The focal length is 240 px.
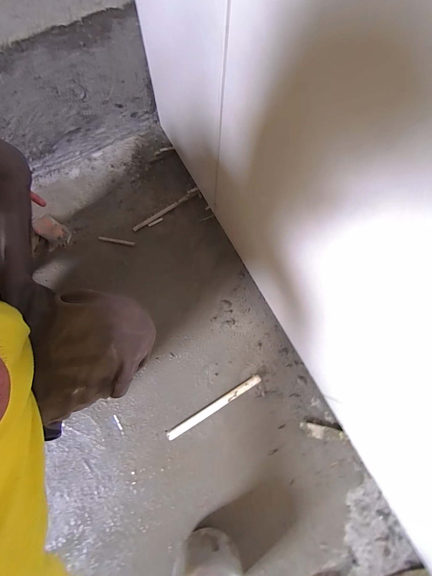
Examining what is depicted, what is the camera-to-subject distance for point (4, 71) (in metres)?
0.515

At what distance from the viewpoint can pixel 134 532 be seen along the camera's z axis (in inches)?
22.76

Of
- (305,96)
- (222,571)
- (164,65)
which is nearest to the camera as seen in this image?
(305,96)

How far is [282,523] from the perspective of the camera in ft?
1.963

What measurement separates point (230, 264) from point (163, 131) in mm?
515

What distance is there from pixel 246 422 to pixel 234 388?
3.61 inches

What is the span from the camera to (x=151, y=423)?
0.635 metres

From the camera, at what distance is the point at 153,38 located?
0.574 metres

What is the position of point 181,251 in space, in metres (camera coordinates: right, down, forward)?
(-0.103, -0.110, 0.737)

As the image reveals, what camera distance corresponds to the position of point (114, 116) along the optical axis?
2.357ft

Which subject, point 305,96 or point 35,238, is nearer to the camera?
point 305,96

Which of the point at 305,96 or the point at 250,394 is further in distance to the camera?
the point at 250,394

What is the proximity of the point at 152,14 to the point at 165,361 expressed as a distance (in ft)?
2.639

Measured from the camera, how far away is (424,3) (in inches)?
6.07

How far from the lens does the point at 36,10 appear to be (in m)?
0.461

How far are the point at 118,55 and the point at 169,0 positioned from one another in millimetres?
186

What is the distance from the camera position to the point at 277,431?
64.6cm

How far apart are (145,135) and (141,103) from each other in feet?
0.320

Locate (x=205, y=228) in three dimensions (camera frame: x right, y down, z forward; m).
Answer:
(-0.031, -0.183, 0.752)

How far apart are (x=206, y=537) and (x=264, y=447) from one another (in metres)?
0.224

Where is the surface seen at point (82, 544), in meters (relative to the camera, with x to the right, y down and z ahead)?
(-0.312, 0.599, 0.570)

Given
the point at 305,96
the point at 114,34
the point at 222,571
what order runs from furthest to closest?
1. the point at 114,34
2. the point at 222,571
3. the point at 305,96

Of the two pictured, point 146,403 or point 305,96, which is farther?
point 146,403
